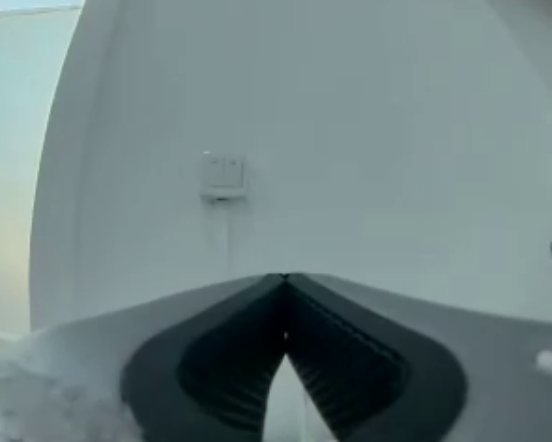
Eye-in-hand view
Operator: Estimate depth: the spot at pixel x=25, y=227. Answer in a sentence.
Robot: Looking through the camera, the spot at pixel x=25, y=227 is about 74.2 cm away.
Operator: Based on this photo, what's the distance between the spot at pixel x=195, y=62 and the spot at pixel x=498, y=29? Answer in a sentence.
Robot: As the crow flies, the spot at pixel x=195, y=62 to the spot at pixel x=498, y=29 is 107.0 cm.
Operator: Find the depth of the spot at pixel x=345, y=135. Answer in a sentence.
Robot: The spot at pixel x=345, y=135 is at a depth of 58.6 cm.
Operator: Distance of the spot at pixel x=509, y=203 from the lens? Answer in a sentence.
Robot: Looking through the camera, the spot at pixel x=509, y=203 is about 66.2 cm away.
